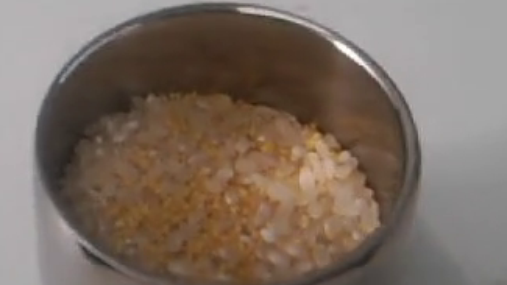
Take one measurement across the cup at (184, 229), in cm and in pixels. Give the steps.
Real span ≈ 6.1 cm
Endpoints: (36, 229), (407, 229)
Span in pixels = 407 − 36 = 371 px
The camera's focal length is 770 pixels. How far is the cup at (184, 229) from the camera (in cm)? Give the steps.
Depth = focal length × real span / span in pixels = 770 × 6.1 / 371 = 12.7 cm
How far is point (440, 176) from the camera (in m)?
0.223
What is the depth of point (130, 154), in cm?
14.6
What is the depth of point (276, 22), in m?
0.152
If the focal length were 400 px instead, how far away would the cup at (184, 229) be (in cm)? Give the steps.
Depth = focal length × real span / span in pixels = 400 × 6.1 / 371 = 6.6 cm
